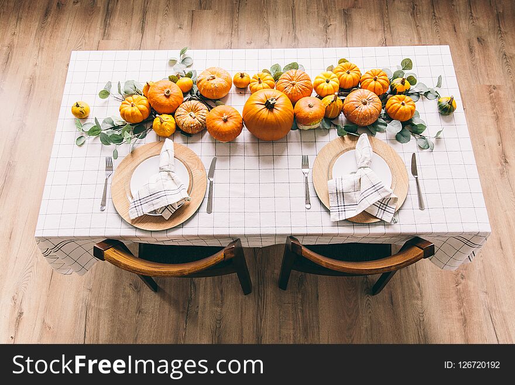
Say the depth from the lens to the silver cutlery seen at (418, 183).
Approx. 1.75 m.
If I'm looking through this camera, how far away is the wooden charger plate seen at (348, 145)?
Approx. 1.81 m.
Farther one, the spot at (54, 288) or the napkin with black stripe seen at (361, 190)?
The spot at (54, 288).
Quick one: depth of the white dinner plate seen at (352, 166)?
Approx. 1.77 m.
